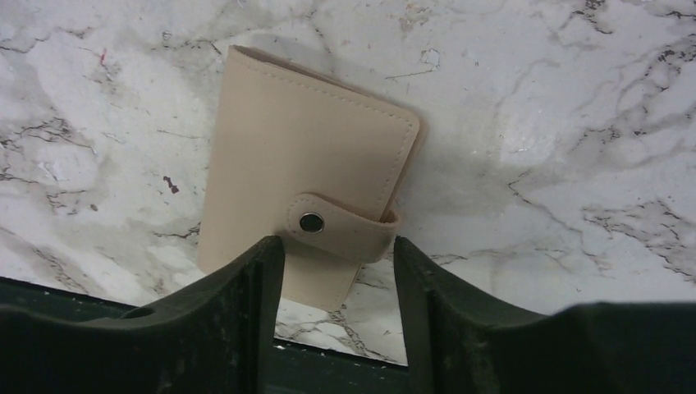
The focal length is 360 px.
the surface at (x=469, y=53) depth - 12.4 centimetres
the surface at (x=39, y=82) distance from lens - 15.9 centimetres
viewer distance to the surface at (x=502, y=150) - 13.8 centimetres
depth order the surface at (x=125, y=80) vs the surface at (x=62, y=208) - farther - the surface at (x=62, y=208)
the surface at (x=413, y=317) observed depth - 9.8 centimetres
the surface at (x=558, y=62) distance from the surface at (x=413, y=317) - 9.9 centimetres
